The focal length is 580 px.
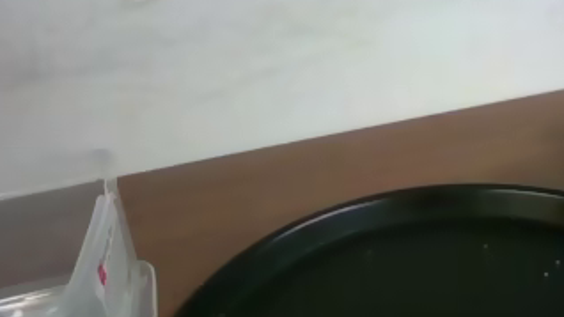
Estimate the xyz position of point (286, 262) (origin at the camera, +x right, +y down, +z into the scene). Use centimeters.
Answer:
(0.4, 7.5, 41.0)

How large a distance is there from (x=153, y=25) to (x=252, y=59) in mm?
99

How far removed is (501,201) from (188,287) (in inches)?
9.49

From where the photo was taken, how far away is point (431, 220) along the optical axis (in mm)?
432

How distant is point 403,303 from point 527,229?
0.387ft

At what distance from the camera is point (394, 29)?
601mm

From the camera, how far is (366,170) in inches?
21.28

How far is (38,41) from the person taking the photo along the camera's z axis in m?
0.574

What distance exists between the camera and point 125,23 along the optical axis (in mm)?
576

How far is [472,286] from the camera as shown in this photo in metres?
0.358

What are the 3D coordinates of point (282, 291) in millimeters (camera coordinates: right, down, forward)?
(1, 91, 389)

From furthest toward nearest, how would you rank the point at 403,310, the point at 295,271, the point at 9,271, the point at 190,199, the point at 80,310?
1. the point at 190,199
2. the point at 9,271
3. the point at 295,271
4. the point at 403,310
5. the point at 80,310

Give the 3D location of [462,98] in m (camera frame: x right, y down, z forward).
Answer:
(0.202, -0.067, 0.637)

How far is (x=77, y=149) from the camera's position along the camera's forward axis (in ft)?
2.019

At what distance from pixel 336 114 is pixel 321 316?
308 millimetres

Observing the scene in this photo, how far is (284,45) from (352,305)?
1.035ft

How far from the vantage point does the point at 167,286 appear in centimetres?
42.7

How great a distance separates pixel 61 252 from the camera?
442mm

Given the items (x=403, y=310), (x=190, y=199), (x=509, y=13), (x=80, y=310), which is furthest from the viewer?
(x=509, y=13)

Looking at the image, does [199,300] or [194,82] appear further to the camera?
[194,82]

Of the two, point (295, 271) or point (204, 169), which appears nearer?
point (295, 271)

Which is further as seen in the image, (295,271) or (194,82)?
(194,82)

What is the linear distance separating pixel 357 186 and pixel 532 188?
15.5 cm
